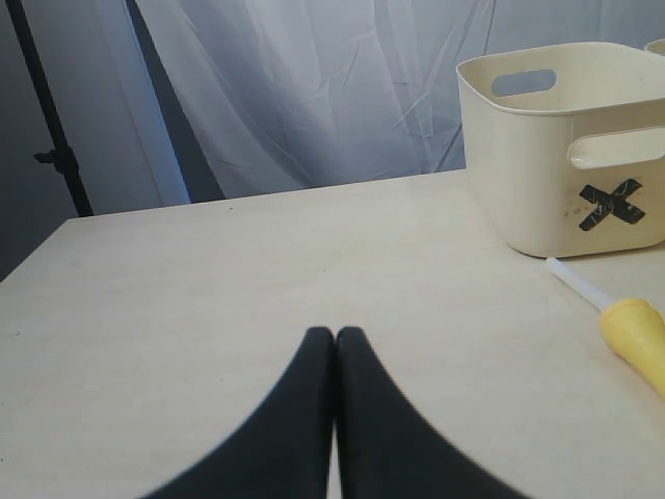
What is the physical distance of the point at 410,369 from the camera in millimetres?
377

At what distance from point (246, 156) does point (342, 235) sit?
410mm

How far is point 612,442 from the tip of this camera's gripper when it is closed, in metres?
0.263

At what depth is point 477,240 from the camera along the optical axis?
0.518 metres

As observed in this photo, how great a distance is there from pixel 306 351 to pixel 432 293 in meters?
0.367

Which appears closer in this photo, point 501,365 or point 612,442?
point 612,442

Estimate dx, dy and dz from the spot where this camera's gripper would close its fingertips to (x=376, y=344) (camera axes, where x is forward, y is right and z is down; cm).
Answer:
(28.6, 3.4, 6.2)

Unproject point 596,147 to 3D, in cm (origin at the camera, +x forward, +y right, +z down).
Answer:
(62.0, 31.9, -9.5)

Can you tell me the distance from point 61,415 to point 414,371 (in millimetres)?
266

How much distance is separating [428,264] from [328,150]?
0.425m

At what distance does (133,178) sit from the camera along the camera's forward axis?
102.2 cm

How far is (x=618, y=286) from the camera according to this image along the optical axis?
425 millimetres

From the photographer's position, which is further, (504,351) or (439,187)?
(439,187)

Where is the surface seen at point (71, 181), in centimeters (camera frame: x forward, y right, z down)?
(80.8, -40.8, -7.1)

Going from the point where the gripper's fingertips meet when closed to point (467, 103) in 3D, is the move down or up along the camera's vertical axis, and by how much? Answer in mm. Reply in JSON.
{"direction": "up", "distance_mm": 158}

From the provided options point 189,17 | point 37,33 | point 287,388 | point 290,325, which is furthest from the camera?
point 37,33

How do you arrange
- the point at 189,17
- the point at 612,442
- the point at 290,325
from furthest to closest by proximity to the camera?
the point at 189,17, the point at 290,325, the point at 612,442

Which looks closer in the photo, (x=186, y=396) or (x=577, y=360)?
(x=577, y=360)

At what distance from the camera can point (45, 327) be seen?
1.626 ft

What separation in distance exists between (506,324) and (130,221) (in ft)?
1.654

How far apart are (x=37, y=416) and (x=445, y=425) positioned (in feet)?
0.991

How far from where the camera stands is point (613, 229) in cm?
44.7

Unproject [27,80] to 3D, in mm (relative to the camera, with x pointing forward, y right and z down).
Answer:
(858, -505, -242)

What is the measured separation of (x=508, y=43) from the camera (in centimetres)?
74.4

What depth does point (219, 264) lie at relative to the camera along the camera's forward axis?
0.553 m

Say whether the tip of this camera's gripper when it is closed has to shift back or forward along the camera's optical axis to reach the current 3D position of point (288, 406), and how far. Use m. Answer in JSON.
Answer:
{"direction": "back", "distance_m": 0.039}

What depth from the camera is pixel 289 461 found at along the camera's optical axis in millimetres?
66
